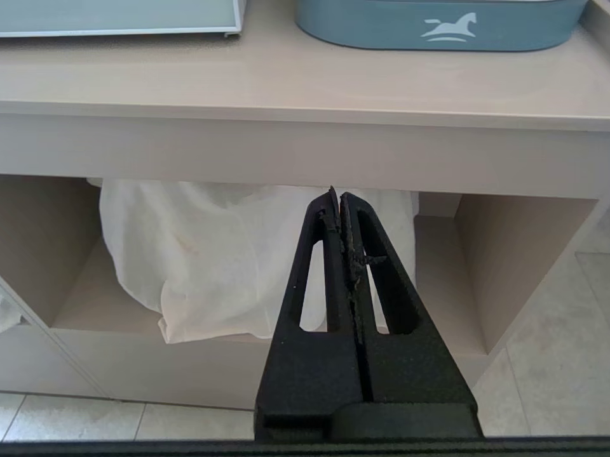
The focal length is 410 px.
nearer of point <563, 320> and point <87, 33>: point <87, 33>
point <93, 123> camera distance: 0.408m
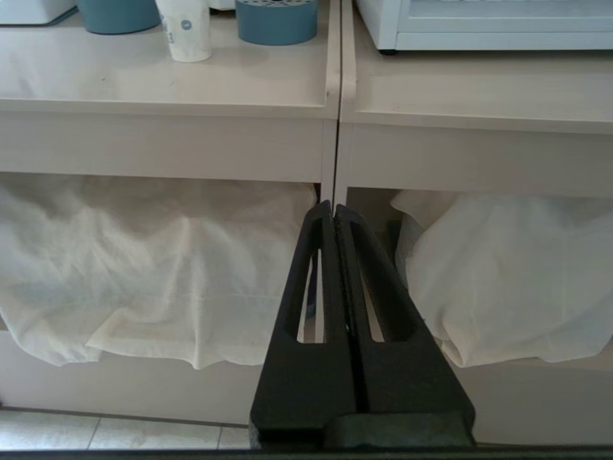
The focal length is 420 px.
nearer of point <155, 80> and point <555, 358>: point <155, 80>
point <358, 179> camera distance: 0.511m
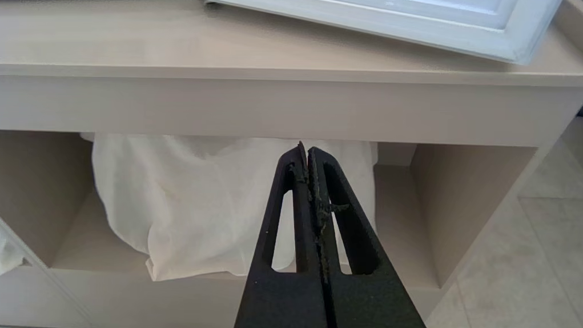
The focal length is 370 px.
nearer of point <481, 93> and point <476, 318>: point <481, 93>
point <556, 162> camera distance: 1.525m
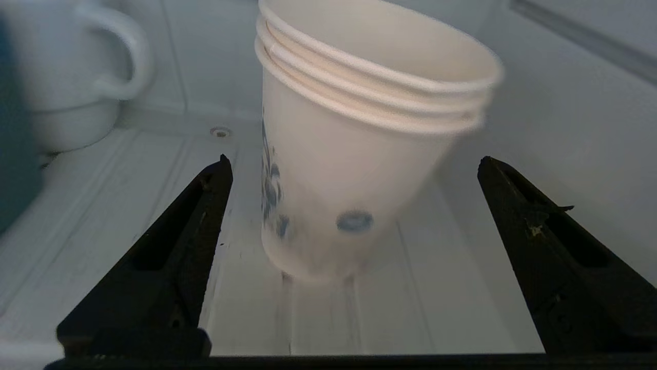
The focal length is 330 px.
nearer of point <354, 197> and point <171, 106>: point <354, 197>
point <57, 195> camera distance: 0.158m
